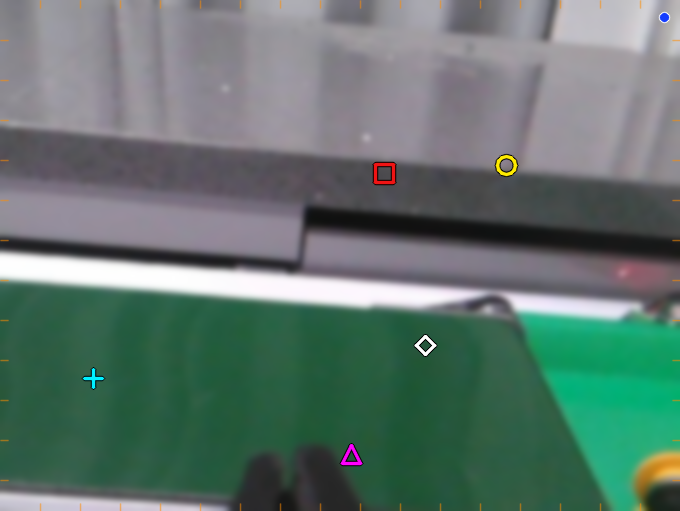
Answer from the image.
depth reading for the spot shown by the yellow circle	580mm.
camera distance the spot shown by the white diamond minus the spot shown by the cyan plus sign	58mm.
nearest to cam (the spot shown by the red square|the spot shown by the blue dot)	The spot shown by the red square.
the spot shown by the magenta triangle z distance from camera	306mm.
